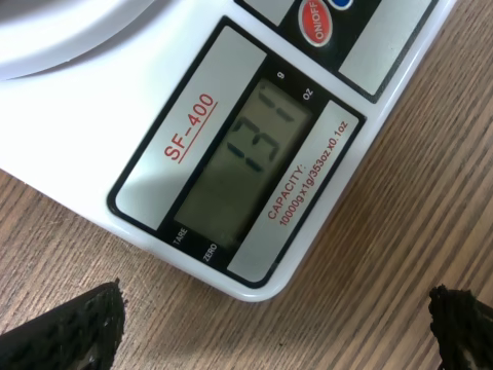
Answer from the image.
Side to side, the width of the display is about 2.1 cm.
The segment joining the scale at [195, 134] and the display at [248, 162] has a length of 1.8 cm.
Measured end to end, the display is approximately 5.1 cm.
